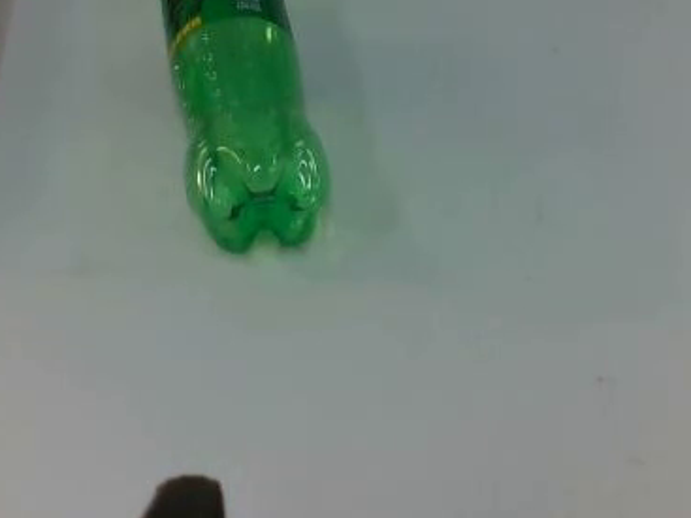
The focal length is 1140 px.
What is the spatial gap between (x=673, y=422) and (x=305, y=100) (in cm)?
23.3

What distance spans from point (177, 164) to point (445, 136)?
0.128 m

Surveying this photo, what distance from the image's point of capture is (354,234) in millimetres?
513

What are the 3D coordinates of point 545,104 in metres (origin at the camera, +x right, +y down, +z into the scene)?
(0.097, -0.075, 0.565)

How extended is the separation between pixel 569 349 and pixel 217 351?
0.144 m

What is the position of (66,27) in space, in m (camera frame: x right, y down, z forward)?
(-0.148, -0.123, 0.602)

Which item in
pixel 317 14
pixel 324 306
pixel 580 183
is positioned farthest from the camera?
pixel 317 14

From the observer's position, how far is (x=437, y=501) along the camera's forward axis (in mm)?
431

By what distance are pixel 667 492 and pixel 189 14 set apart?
0.953ft

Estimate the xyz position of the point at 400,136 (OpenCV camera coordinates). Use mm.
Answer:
(26, -59, 552)

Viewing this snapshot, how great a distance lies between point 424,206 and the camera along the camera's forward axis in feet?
1.717

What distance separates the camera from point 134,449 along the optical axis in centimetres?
44.4

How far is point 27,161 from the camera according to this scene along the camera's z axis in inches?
21.32

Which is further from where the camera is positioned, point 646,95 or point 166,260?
point 646,95

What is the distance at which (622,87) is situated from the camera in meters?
0.572

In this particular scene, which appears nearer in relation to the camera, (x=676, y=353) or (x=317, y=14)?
(x=676, y=353)

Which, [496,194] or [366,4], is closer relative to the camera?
[496,194]

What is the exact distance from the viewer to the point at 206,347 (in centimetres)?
47.4

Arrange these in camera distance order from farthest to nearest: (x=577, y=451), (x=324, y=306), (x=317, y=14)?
(x=317, y=14) → (x=324, y=306) → (x=577, y=451)

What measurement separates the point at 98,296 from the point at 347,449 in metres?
0.130

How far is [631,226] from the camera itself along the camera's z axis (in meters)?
0.516

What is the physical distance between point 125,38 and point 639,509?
346mm

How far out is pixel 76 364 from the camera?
469 millimetres
